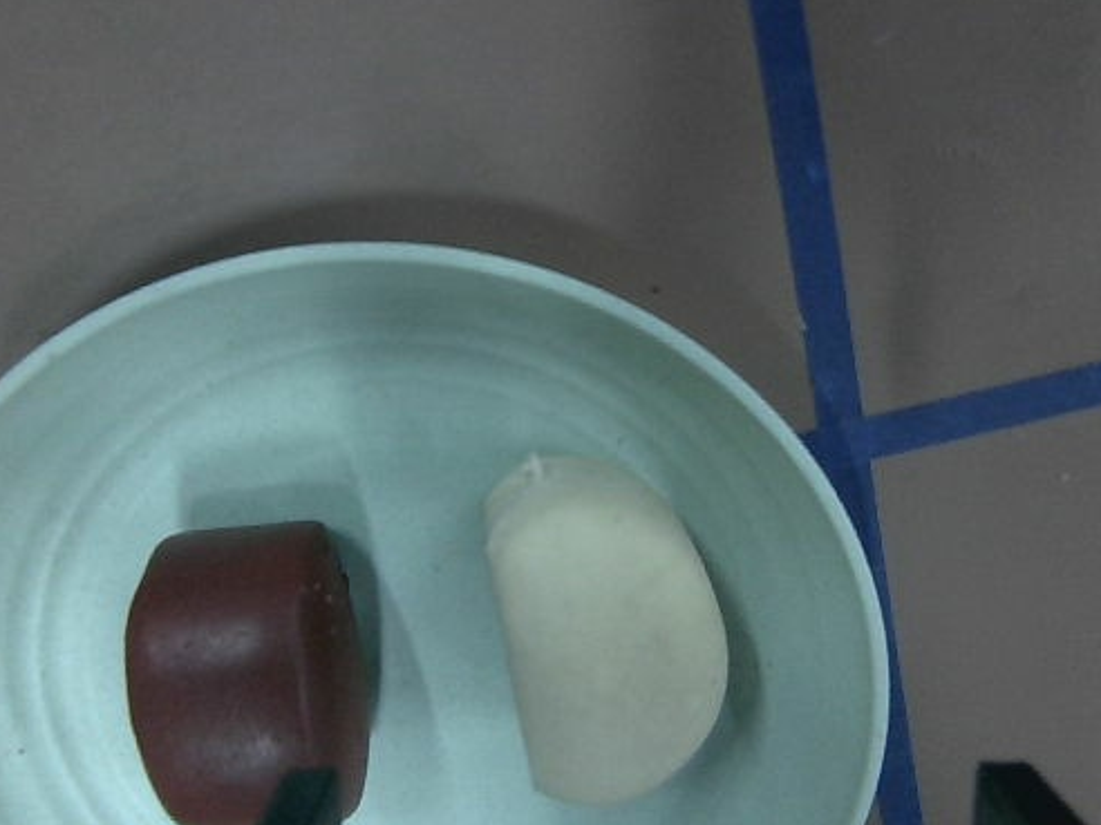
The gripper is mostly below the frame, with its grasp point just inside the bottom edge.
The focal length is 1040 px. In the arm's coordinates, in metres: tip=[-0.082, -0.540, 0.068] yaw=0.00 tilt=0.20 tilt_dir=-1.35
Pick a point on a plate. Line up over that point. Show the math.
Plate: pixel (356, 387)
Where the gripper would land: (630, 686)
Error right in the image: about -0.051 m
Error up in the image: about 0.048 m
Image right, in the arm's axes = (cos(yaw), sin(yaw)) = (cos(0.00), sin(0.00)) = (1.000, 0.000)
Image up, in the arm's axes = (-sin(yaw), cos(yaw)) = (0.000, 1.000)
Move = error right * image right + error up * image up = -0.051 * (1.000, 0.000) + 0.048 * (0.000, 1.000) = (-0.051, 0.048) m
New position = tip + move = (-0.082, -0.540) + (-0.051, 0.048) = (-0.133, -0.492) m
Length of the move = sqrt((-0.051)^2 + 0.048^2) = 0.070 m
Lined up to begin with (within 0.02 m)? 0.070 >= 0.02, so no
